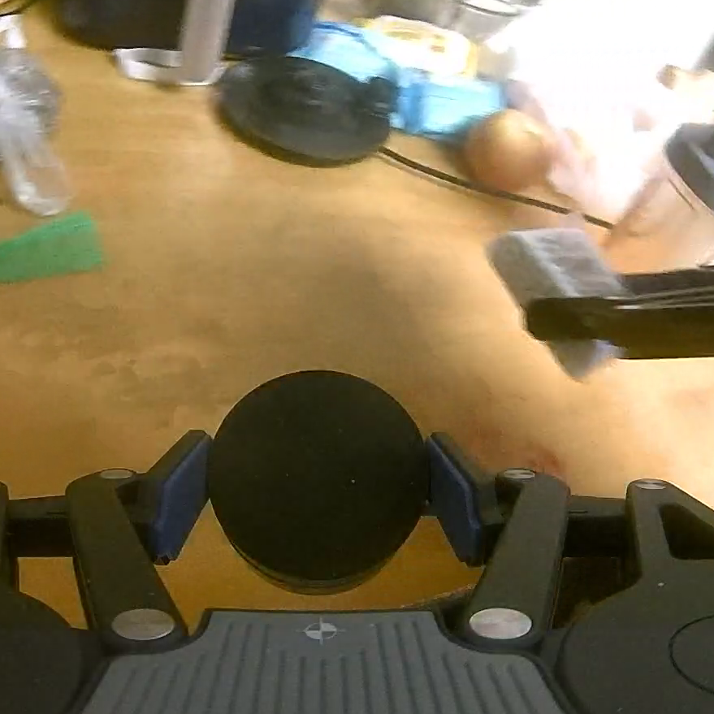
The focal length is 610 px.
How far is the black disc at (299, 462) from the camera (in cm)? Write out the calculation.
Physical size: about 5.0 cm
Opposite edges: (234, 408), (400, 546)
Size in the image = sqrt((400 - 234)^2 + (546 - 408)^2) = 216 px
Distance = focal length * physical size / size in the image = 610 * 5.0 / 216 = 14.1 cm
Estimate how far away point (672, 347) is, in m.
0.192
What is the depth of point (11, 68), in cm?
38.9
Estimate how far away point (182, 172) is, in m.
0.424
